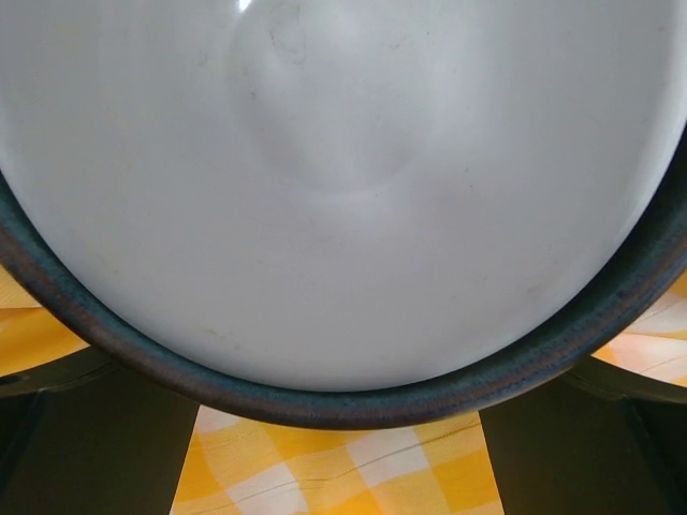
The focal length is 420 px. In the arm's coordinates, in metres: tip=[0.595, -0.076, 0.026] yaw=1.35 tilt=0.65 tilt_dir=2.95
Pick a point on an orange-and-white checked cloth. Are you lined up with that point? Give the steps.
Orange-and-white checked cloth: pixel (249, 467)
Where the gripper would land, going straight down: (337, 307)
Gap right in the picture ~ -0.035 m
Gap up in the picture ~ -0.069 m
Picture right, in the arm's axes = (cos(yaw), sin(yaw)) = (cos(1.35), sin(1.35)) = (0.219, 0.976)
Picture up, in the arm's axes = (-sin(yaw), cos(yaw)) = (-0.976, 0.219)
Move = gap right * picture right + gap up * picture up = -0.035 * (0.219, 0.976) + (-0.069) * (-0.976, 0.219) = (0.060, -0.049) m
Goal = tip + move = (0.595, -0.076) + (0.060, -0.049) = (0.655, -0.125) m
Length of the move = sqrt(0.060**2 + (-0.049)**2) = 0.077 m
Lined up (within 0.02 m)? 0.077 >= 0.02, so no
